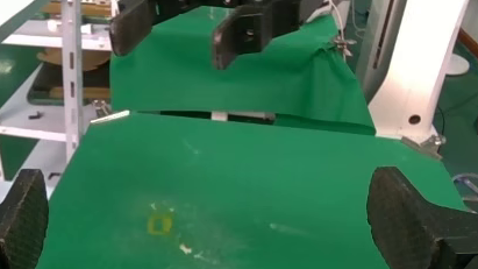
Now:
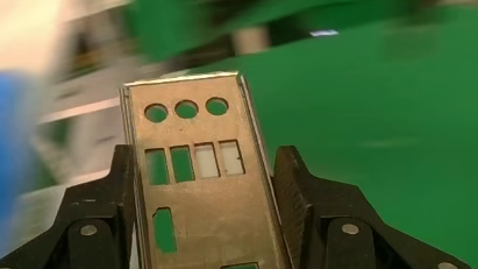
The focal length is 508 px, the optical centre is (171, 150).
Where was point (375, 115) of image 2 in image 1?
[289, 204]
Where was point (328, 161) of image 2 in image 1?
[231, 228]
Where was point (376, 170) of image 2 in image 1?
[270, 250]
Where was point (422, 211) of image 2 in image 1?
out of view
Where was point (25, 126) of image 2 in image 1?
out of view
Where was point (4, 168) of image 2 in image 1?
out of view
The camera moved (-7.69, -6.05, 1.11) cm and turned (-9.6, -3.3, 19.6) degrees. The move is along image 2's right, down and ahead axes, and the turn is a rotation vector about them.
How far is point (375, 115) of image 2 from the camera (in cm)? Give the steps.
Same point in image 1: (289, 204)
Lens distortion: small
Without the rotation = (289, 204) rotated by (9.6, 3.3, -19.6) degrees = (317, 72)
Disparity in x = 317 - 375 = -58 px
Pixels from centre = 317 - 171 = 146 px
Depth = (focal length * move right - pixels from centre * move ahead) / disparity = (508 * (-7.69) - 146 * 1.11) / (-58) = (-3906.52 - 162.06) / (-58) = -4068.58 / (-58) = 70.1 cm
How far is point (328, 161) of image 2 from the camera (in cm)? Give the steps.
Same point in image 1: (231, 228)
Lens distortion: small
Without the rotation = (231, 228) rotated by (9.6, 3.3, -19.6) degrees = (268, 115)
Disparity in x = 268 - 328 = -60 px
Pixels from centre = 268 - 171 = 97 px
Depth = (focal length * move right - pixels from centre * move ahead) / disparity = (508 * (-7.69) - 97 * 1.11) / (-60) = (-3906.52 - 107.67) / (-60) = -4014.19 / (-60) = 66.9 cm
